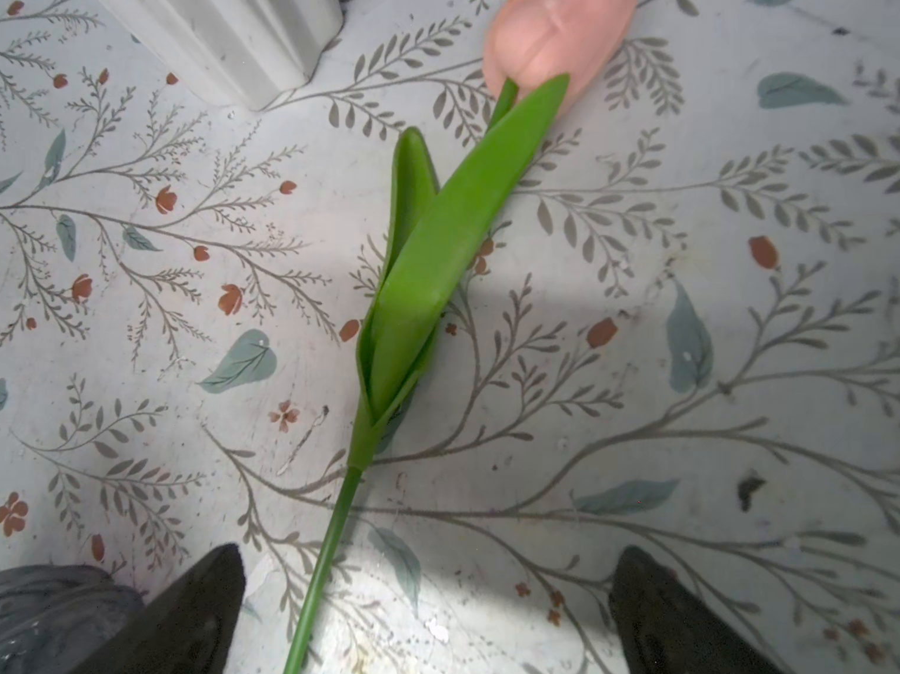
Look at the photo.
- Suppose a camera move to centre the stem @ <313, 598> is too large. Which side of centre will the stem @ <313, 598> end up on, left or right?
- Right
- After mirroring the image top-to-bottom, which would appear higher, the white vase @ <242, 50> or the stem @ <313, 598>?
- The stem
